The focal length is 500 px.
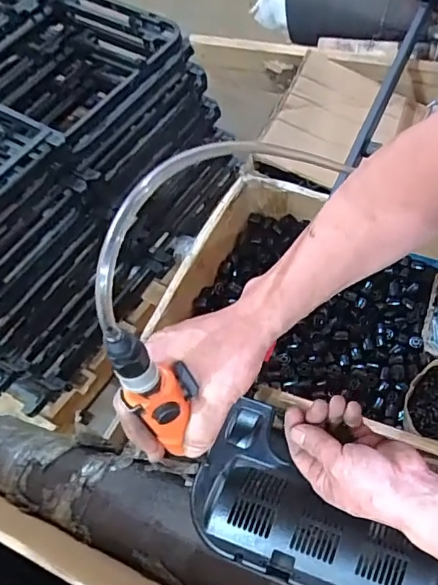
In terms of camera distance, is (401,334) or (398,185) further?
(401,334)

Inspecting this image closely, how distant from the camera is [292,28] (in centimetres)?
120.0

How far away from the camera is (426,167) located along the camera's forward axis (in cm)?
37.6

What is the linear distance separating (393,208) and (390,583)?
35.3 centimetres

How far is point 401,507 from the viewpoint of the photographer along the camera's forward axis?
0.378 meters

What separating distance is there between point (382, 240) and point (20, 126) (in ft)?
3.999

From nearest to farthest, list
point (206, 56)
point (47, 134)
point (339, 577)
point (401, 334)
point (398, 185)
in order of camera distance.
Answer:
1. point (398, 185)
2. point (339, 577)
3. point (401, 334)
4. point (206, 56)
5. point (47, 134)

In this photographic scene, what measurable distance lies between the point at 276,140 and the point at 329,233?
23.23 inches

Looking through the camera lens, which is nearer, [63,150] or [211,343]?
[211,343]

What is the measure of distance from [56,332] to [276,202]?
0.921 m

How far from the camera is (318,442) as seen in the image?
0.454m

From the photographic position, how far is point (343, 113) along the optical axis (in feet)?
3.129

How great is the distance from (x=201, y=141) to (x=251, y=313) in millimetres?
1458

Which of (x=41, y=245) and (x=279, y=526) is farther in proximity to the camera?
(x=41, y=245)

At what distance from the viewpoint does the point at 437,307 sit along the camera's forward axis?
75.8 centimetres

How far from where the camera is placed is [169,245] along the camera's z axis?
1753 millimetres

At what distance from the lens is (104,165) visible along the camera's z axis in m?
1.462

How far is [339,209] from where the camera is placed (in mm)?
409

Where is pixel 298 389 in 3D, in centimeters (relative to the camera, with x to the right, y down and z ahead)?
(12.8, 15.2, 74.4)

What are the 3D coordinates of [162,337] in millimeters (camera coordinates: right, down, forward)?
(-39, 39, 421)

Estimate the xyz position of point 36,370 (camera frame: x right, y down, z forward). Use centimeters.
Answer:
(-47.5, 23.2, 152.7)

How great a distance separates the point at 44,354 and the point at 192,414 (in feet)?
4.016

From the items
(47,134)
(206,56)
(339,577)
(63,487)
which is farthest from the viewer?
(47,134)
